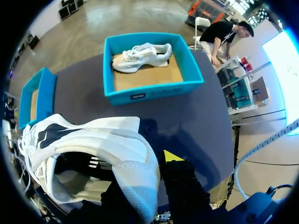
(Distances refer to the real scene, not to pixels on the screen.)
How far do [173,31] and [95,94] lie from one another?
2257 mm

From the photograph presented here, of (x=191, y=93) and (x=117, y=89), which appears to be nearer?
(x=117, y=89)

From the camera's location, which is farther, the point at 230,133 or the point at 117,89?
the point at 230,133

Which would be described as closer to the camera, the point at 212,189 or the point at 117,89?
the point at 117,89

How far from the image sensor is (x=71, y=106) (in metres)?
0.36

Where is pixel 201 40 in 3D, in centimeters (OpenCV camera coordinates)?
(70.4, -114.2, 107.6)

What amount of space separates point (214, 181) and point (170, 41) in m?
0.89

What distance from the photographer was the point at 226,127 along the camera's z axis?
521mm

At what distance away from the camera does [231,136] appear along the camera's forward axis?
52.4 cm

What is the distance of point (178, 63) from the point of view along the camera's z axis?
0.49 meters

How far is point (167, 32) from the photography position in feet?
5.12

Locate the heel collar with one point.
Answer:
[133,168]

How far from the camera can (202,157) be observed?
455 mm

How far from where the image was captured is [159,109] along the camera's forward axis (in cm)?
44.2

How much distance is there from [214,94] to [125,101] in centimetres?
51.9

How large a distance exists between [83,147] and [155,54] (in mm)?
414

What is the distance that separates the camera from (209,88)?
52.8 centimetres

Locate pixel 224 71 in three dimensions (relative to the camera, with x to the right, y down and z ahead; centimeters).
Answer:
(112.2, -70.7, 120.9)
